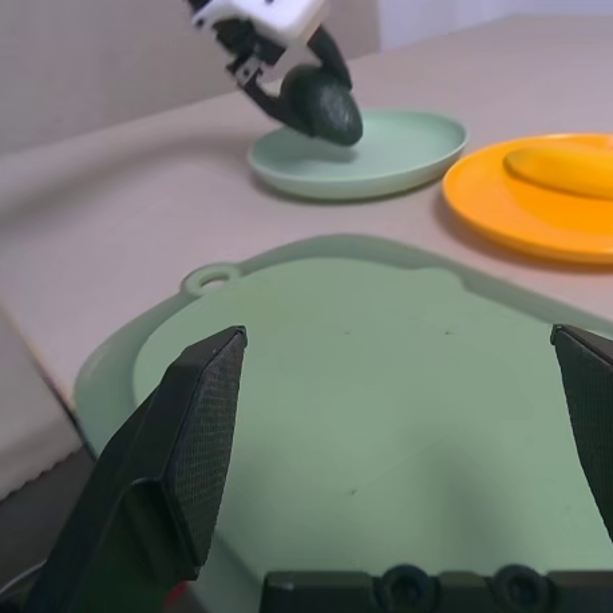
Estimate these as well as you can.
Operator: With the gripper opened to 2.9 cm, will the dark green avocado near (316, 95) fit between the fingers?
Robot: no
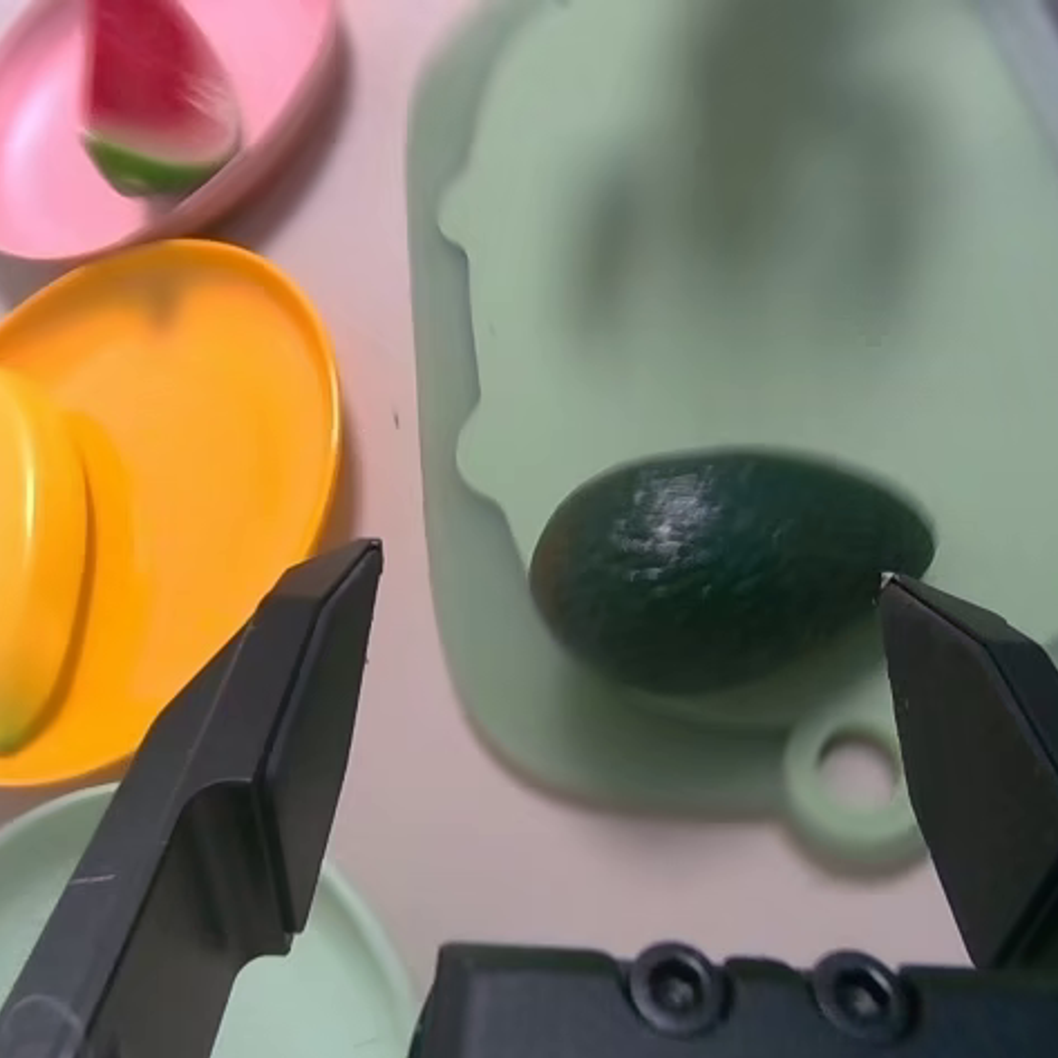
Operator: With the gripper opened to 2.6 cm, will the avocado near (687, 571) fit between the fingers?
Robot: no
